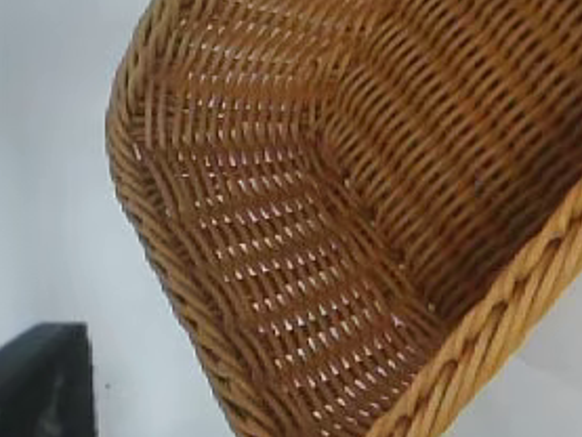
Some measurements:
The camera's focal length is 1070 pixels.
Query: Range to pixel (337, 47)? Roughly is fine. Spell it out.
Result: forty-one centimetres
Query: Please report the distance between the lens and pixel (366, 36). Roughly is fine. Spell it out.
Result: forty-one centimetres
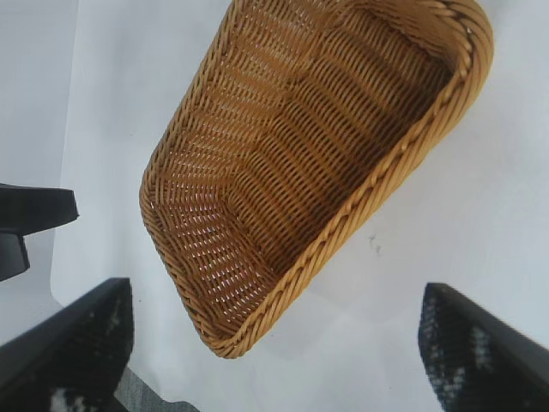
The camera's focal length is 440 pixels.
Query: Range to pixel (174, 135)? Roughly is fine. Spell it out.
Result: thirty-six centimetres
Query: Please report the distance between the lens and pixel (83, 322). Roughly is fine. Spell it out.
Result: nine centimetres
